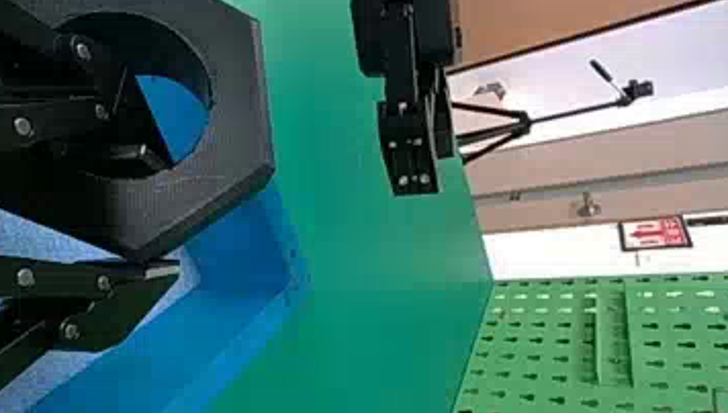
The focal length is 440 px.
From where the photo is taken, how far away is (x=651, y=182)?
1567 millimetres

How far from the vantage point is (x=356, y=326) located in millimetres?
565

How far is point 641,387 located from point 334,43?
0.725 metres

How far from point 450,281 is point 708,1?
1.775 metres

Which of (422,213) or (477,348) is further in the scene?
(477,348)

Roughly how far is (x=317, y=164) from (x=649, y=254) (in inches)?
41.56

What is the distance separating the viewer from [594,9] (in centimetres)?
187.7

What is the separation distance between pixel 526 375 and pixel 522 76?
177.7 centimetres

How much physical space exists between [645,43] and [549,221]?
104.6 cm

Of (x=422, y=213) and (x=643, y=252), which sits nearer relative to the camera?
(x=422, y=213)

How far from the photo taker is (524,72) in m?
2.212

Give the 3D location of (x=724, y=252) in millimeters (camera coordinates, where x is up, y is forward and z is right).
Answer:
(-114, 1093, 893)

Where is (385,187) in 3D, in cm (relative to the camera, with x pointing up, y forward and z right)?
(3.0, 69.5, 3.3)

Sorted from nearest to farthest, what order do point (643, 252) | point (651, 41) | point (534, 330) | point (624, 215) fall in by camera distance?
point (534, 330) → point (643, 252) → point (624, 215) → point (651, 41)

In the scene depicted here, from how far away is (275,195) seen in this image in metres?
0.308

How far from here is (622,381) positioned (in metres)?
0.736

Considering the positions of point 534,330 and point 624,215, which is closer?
point 534,330

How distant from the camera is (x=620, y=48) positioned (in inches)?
77.67

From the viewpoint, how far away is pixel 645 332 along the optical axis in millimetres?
814

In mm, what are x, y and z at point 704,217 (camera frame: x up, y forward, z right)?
(-32, 1249, 963)

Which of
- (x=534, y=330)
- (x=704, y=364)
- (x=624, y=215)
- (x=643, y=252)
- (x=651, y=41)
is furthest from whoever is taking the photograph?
(x=651, y=41)

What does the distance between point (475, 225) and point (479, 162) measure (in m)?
1.207

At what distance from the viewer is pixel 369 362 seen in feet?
1.898
